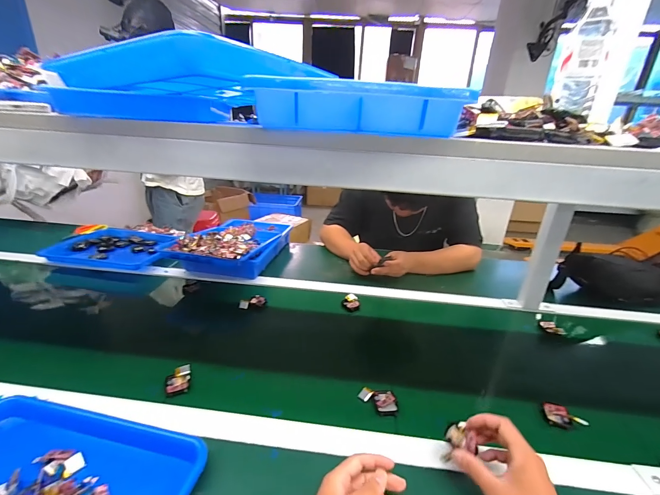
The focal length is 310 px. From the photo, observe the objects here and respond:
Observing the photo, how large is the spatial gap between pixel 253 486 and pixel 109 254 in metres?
0.81

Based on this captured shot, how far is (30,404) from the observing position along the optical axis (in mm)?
427

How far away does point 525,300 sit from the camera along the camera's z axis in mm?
773

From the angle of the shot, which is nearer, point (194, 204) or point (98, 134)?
point (98, 134)

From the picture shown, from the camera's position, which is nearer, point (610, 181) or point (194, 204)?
point (610, 181)

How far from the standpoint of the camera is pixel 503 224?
2.52 meters

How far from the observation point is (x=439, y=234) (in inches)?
40.91

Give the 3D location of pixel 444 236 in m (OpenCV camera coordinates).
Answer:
(0.384, -0.037, 1.032)

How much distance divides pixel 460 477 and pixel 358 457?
0.467 ft

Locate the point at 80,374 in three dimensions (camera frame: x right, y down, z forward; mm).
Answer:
(-634, 322, 781)

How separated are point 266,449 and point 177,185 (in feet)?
3.88

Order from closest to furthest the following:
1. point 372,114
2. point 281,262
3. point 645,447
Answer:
1. point 372,114
2. point 645,447
3. point 281,262

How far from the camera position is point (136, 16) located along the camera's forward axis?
1045mm

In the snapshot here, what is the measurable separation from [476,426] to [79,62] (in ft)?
2.01

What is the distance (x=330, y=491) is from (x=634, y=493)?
1.367 ft

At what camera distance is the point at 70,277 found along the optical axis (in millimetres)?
893

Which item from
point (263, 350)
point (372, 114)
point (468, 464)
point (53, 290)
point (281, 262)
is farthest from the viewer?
point (53, 290)

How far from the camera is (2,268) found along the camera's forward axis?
3.474 ft

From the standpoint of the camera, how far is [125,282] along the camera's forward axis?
0.89m

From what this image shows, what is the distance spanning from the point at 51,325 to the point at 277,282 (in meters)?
1.09

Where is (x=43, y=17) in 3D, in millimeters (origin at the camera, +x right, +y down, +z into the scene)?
(-1538, -1237, 1650)

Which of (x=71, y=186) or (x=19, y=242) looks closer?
(x=71, y=186)

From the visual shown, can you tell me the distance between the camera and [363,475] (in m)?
0.36
